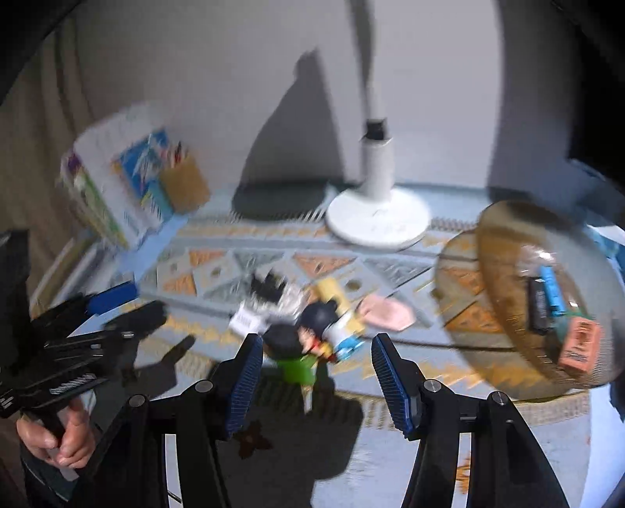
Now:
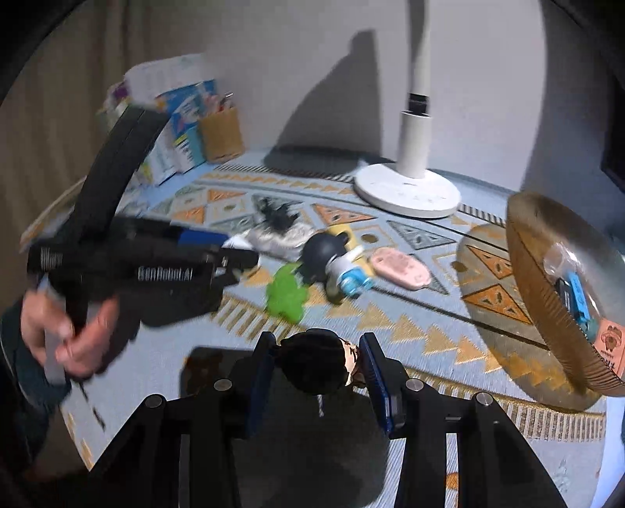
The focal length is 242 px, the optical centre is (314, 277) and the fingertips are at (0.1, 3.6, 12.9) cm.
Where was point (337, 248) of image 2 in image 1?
[329, 314]
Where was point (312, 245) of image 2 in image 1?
[307, 314]
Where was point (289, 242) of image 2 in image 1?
[284, 311]
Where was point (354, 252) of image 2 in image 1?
[345, 317]
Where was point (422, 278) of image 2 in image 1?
[407, 320]
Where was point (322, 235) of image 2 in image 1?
[315, 305]
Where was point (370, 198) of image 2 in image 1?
[345, 237]
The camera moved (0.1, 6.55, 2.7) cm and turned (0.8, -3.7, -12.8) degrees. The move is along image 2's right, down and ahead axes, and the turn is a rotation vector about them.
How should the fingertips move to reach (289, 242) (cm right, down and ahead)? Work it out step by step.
Same point in image 1: (284, 311)
Lens distortion: small
Without the rotation = (284, 311) rotated by (-0.8, 3.7, 12.8) degrees = (292, 308)
Parallax in y = 308 - 242 = 66 px
Pixels from centre = 308 - 277 = 31 px
Depth = (focal length · move down - pixels from centre · move ahead) / parallax = (242 · 6.55 - 31 · 2.7) / 66 = (1585.1 - 83.7) / 66 = 1501.4 / 66 = 22.7 cm
Right of the camera = (x - centre x) · depth / focal length = (289 - 314) · 22.7 / 242 = -2.3 cm
Down from the camera = (y - centre y) · depth / focal length = (242 - 277) · 22.7 / 242 = -3.3 cm
Offset = (right, down, depth) - fingertips = (-2.3, -3.3, 22.7) - (0.1, 3.6, 12.9) = (-2.4, -6.9, 9.8) cm
Between the fingers? no
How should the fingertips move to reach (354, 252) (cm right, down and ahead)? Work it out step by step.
Same point in image 1: (345, 317)
Lens distortion: small
Without the rotation = (345, 317) rotated by (-0.8, 3.7, 12.8) degrees = (351, 329)
Parallax in y = 329 - 252 = 77 px
Pixels from centre = 329 - 277 = 52 px
Depth = (focal length · move down - pixels from centre · move ahead) / parallax = (242 · 6.55 - 52 · 2.7) / 77 = (1585.1 - 140.4) / 77 = 1444.7 / 77 = 18.8 cm
Right of the camera = (x - centre x) · depth / focal length = (354 - 314) · 18.8 / 242 = 3.1 cm
Down from the camera = (y - centre y) · depth / focal length = (252 - 277) · 18.8 / 242 = -1.9 cm
Offset = (right, down, depth) - fingertips = (3.1, -1.9, 18.8) - (0.1, 3.6, 12.9) = (3.0, -5.5, 5.9) cm
Between the fingers? no
